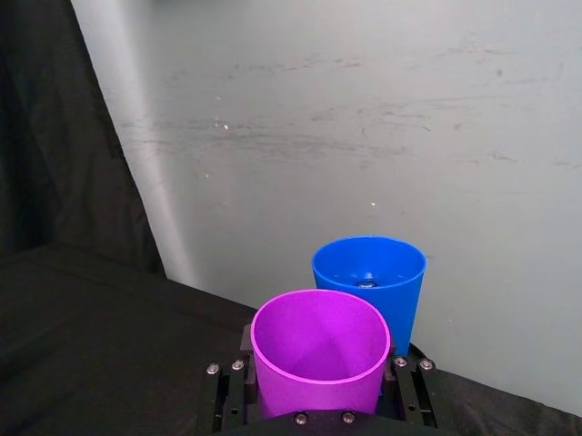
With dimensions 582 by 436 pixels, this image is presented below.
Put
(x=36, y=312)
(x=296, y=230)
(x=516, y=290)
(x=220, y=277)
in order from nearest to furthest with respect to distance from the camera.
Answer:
(x=36, y=312) → (x=516, y=290) → (x=296, y=230) → (x=220, y=277)

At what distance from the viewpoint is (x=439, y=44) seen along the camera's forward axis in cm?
49.5

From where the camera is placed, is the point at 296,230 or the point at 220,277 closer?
the point at 296,230

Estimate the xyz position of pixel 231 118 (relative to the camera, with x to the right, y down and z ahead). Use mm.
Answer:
(-121, -207, 739)

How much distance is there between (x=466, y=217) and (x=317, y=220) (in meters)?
0.274

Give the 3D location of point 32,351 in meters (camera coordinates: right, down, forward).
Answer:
(-0.310, 0.160, 0.426)

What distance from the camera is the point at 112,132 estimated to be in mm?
813

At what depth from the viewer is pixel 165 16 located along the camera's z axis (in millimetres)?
725

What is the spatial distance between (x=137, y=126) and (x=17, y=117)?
0.259m

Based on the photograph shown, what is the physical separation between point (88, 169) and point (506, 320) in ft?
2.921

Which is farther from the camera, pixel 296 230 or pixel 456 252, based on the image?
pixel 296 230

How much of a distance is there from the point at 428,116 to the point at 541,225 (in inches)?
8.95

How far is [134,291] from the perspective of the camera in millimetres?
530

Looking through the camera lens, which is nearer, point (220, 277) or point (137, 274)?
point (137, 274)

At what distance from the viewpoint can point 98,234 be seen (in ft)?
2.775

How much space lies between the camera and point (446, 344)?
68.3 centimetres

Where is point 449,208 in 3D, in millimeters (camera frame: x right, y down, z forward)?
(257, -16, 575)

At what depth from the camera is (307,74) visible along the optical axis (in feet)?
2.015

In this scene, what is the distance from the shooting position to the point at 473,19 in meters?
0.463

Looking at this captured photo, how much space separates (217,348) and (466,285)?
17.30 inches

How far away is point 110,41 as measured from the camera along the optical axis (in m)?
0.799

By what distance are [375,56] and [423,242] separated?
0.316 m

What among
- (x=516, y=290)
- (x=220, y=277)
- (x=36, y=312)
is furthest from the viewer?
(x=220, y=277)
